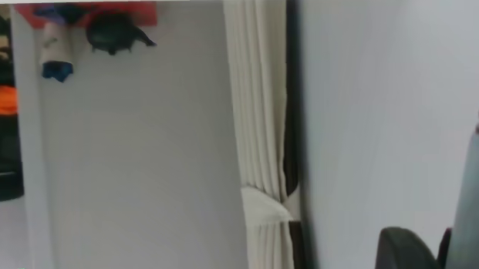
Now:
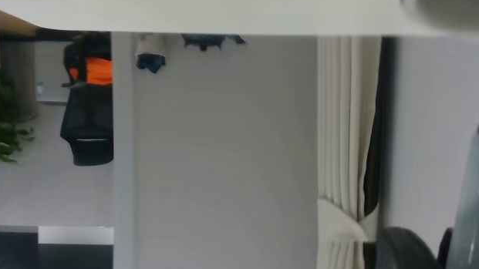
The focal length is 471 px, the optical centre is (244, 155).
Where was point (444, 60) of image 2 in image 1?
[340, 31]
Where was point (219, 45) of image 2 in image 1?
[129, 48]
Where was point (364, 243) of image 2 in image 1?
[289, 223]
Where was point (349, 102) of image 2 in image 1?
[261, 88]
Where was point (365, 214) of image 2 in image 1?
[288, 195]
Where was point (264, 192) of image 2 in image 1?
[189, 190]
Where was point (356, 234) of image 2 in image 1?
[281, 215]
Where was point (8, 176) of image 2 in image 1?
out of view
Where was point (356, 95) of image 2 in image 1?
[267, 82]
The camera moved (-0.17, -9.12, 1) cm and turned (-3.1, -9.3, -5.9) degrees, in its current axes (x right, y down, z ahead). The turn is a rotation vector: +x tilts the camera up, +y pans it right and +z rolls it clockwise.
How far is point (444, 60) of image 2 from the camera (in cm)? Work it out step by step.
Same point in image 1: (340, 31)
Lens distortion: small
Without the rotation = (340, 31) rotated by (3.1, 9.3, 5.9) degrees = (440, 12)
Shift in y = 12 − 60 = -48 px
Pixels from centre = 12 − 155 = -143 px
Depth = (focal length × move down − pixels from centre × move ahead) / shift = (471 × (-9.12) − (-143) × 1) / (-48) = (-4295.52 − (-143)) / (-48) = -4152.52 / (-48) = 86.5 cm
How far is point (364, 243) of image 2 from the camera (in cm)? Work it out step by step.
Same point in image 1: (289, 223)
Lens distortion: small
Without the rotation = (289, 223) rotated by (3.1, 9.3, 5.9) degrees = (361, 207)
Shift in y = 207 − 243 = -36 px
Pixels from centre = 207 − 155 = 52 px
Depth = (focal length × move down − pixels from centre × move ahead) / shift = (471 × (-9.12) − 52 × 1) / (-36) = (-4295.52 − 52) / (-36) = -4347.52 / (-36) = 120.8 cm
